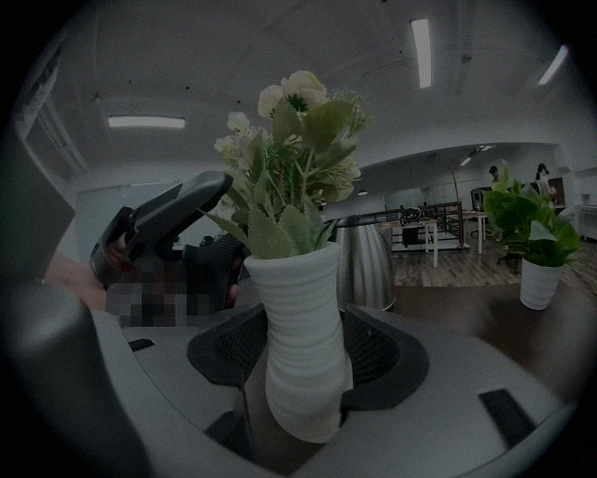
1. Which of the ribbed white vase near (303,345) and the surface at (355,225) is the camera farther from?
the surface at (355,225)
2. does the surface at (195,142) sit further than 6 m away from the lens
nope
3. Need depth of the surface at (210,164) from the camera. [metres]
I'd say 2.89 m.
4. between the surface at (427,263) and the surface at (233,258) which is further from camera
It's the surface at (427,263).
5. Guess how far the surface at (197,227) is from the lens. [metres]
It's roughly 2.59 m from the lens.
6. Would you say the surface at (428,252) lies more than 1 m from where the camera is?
yep
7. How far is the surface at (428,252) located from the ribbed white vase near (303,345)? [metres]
They're about 3.32 m apart.
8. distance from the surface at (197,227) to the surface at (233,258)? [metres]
Best guess: 3.32 m.
